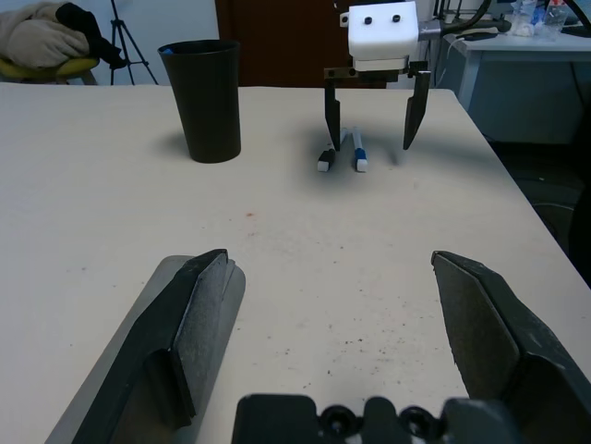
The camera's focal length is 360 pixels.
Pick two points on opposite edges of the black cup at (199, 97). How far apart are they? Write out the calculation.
Actual size: about 13.0 cm
Edges: (198, 41), (201, 162)
Size in pixels = sqrt((201 - 198)^2 + (162 - 41)^2) = 121 px
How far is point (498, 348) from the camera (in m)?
0.079
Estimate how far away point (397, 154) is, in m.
0.406
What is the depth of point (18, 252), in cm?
28.3
